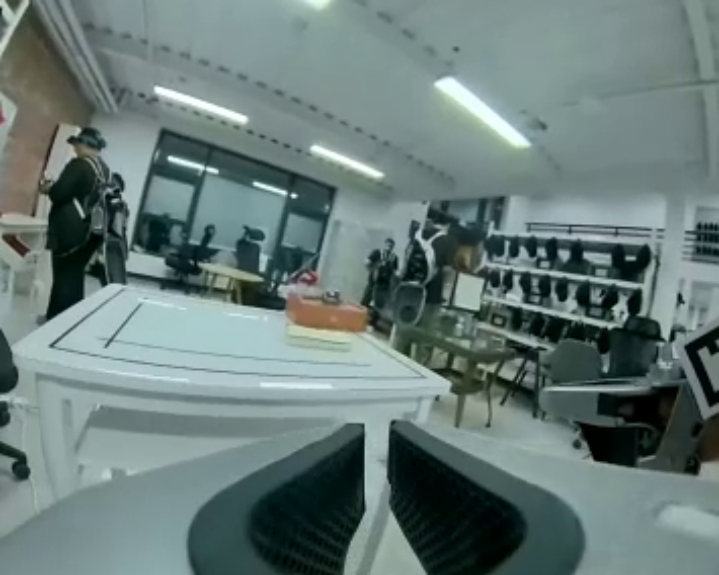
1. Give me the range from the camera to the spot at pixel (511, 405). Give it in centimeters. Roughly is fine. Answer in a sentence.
The spot at pixel (511, 405) lies at roughly 272 cm from the camera.
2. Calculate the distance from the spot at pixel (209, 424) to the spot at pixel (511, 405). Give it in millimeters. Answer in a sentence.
The spot at pixel (511, 405) lies at a distance from the spot at pixel (209, 424) of about 2895 mm.
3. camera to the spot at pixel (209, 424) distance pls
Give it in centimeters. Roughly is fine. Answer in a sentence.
The z-distance from the camera to the spot at pixel (209, 424) is 67 cm.
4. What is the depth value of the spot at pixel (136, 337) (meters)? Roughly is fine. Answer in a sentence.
From the viewpoint of this photo, the spot at pixel (136, 337) is 0.51 m away.
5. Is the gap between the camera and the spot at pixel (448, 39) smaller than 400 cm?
Yes
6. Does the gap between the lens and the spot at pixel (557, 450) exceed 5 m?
No
